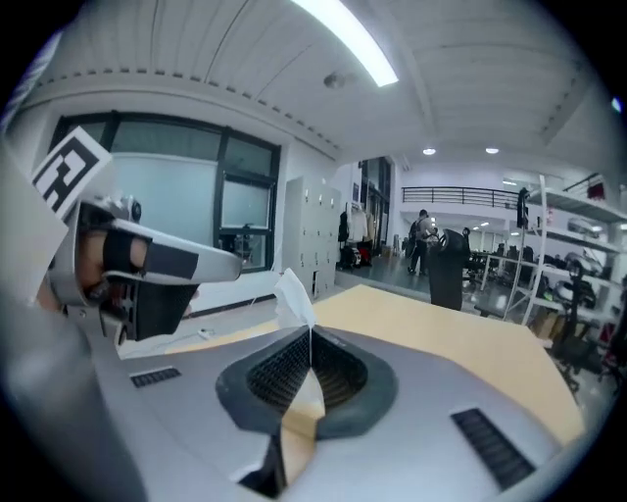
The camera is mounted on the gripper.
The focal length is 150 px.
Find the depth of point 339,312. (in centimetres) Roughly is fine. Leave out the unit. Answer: 58
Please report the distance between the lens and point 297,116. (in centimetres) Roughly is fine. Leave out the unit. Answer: 176
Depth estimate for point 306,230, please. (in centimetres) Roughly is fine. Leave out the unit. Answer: 203
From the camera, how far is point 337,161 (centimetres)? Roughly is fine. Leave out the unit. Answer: 283
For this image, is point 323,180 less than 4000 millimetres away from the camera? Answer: Yes
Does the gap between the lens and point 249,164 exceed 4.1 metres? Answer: No
